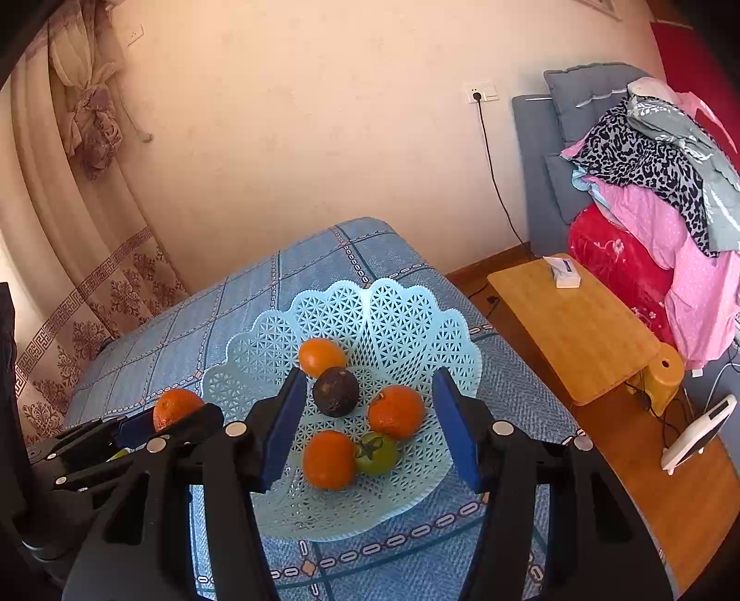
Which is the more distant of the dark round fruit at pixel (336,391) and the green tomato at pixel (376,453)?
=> the dark round fruit
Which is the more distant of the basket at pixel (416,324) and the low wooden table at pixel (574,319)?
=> the low wooden table
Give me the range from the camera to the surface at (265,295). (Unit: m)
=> 0.405 metres
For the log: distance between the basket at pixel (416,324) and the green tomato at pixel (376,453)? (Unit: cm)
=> 11.1 centimetres
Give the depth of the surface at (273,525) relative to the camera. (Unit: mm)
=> 109 millimetres
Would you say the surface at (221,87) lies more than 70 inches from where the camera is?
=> no
